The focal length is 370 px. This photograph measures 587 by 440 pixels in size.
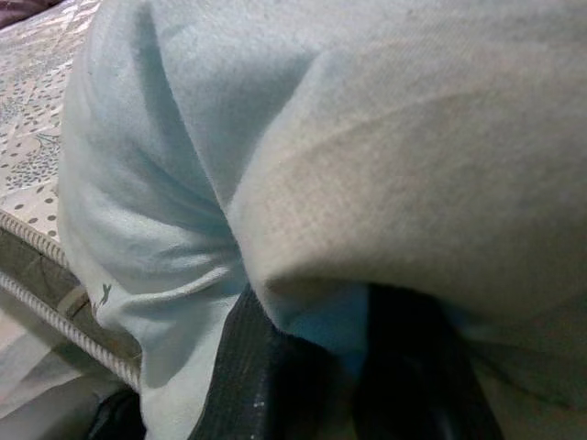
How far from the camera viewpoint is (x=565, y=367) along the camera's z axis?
0.08 meters

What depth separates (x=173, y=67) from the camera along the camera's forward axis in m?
0.06

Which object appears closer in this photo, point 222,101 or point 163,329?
point 222,101

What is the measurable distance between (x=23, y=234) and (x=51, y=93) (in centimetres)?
26.5

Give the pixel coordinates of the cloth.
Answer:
(367, 137)

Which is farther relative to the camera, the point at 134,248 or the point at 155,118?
the point at 134,248

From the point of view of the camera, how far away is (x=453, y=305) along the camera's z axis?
66mm

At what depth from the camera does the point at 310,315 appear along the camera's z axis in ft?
0.20

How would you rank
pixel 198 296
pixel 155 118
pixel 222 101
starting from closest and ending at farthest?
pixel 222 101, pixel 155 118, pixel 198 296

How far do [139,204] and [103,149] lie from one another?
18 millimetres

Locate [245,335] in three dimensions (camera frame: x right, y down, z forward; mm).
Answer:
(-8, 19, 60)

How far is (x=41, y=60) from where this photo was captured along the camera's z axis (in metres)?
0.58

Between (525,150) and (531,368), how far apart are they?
51mm

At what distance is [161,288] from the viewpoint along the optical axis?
109mm

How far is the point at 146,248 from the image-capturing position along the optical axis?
0.351 feet

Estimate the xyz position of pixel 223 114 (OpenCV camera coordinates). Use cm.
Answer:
(-1.1, -1.7, 6.0)

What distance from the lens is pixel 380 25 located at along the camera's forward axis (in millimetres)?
56

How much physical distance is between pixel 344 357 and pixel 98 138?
8.6 cm
